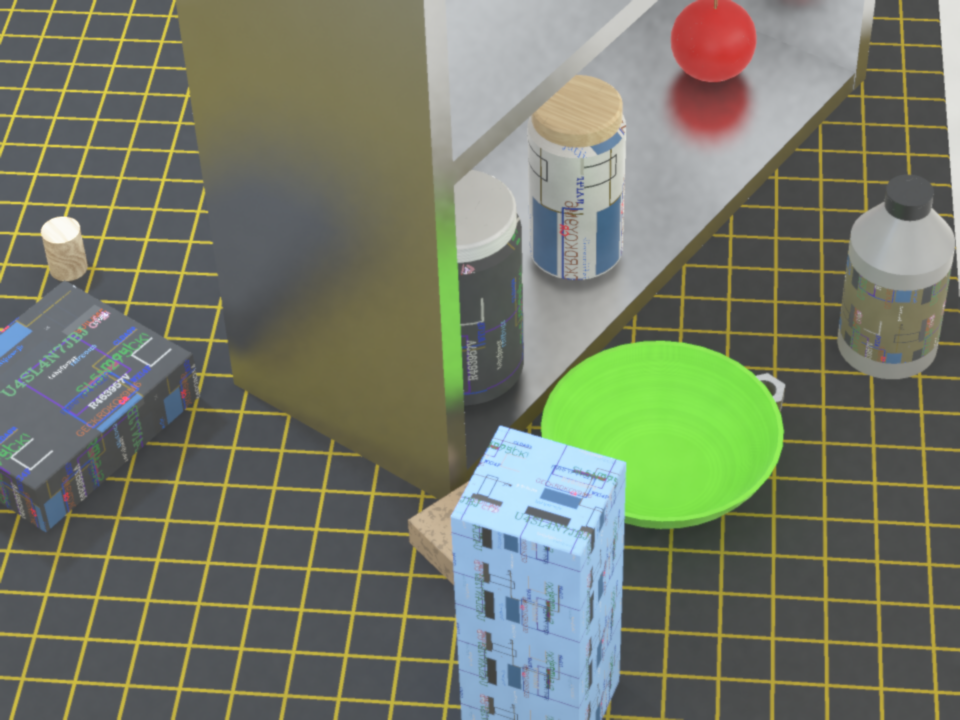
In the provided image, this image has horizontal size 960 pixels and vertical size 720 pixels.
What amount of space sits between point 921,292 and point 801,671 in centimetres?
26.9

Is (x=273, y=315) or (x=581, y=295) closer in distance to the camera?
(x=273, y=315)

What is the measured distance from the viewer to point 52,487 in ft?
4.723

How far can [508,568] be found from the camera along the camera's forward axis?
1.209m

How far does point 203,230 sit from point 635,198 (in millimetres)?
312

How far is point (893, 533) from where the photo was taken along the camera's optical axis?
1438mm

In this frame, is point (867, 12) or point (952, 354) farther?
point (867, 12)

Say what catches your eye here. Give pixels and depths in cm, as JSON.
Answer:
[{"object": "cylinder", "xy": [64, 248], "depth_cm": 159.2}, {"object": "box", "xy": [80, 399], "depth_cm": 147.7}]

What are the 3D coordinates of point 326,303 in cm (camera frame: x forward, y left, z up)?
(140.6, 9.5, 3.5)

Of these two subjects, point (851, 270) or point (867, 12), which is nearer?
point (851, 270)

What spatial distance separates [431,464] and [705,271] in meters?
0.279

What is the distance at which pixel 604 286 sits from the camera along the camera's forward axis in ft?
5.158

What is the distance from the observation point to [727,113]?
169.4 centimetres

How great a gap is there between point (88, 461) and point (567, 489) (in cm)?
38.9

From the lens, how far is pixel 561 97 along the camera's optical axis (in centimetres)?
150.0

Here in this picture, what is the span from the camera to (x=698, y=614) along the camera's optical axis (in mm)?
1399

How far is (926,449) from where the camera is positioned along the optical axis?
1486 mm

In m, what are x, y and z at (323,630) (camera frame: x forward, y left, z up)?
(1.397, 0.096, -0.166)
